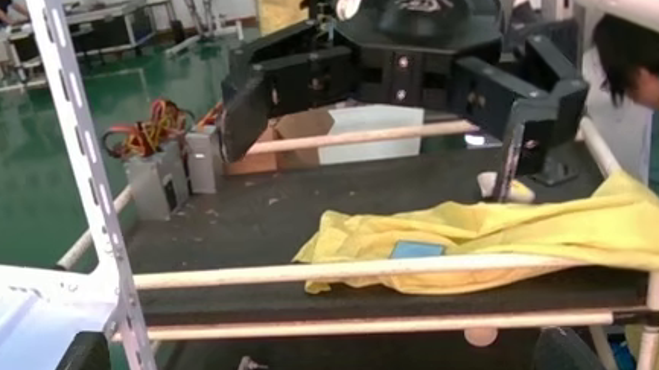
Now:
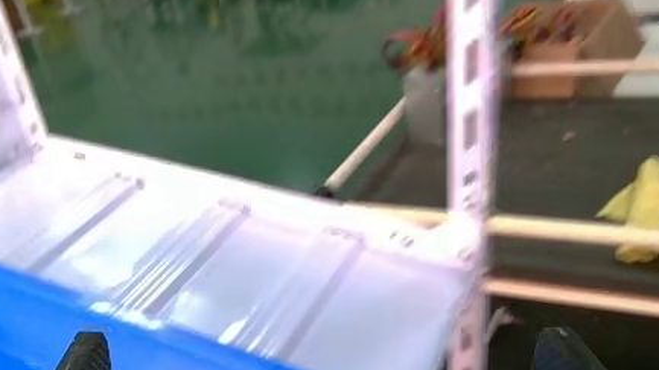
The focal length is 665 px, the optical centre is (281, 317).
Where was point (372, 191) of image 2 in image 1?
hidden
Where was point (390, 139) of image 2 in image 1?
[123, 219]
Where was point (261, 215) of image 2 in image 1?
out of view
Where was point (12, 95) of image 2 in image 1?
out of view
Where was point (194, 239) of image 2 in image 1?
out of view
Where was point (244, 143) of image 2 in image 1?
[13, 244]
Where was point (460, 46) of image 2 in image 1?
[66, 130]
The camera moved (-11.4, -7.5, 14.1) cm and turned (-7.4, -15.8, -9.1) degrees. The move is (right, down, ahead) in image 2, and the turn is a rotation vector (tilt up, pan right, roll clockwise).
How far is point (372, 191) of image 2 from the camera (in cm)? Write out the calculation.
In image 1: hidden, so can't triangulate
Depth by eye ≈ 124.8 cm
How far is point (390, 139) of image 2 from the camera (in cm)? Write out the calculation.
In image 1: (123, 219)
Lens distortion: small
Without the rotation = (123, 219) rotated by (7.4, 15.8, 9.1) degrees = (331, 123)
Disparity in x = 331 − 390 = -59 px
Pixels from centre = 331 − 281 = 50 px
Depth = (focal length × move right − pixels from centre × move ahead) / disparity = (665 × (-11.4) − 50 × 14.1) / (-59) = (-7581 − 705) / (-59) = -8286 / (-59) = 140.4 cm
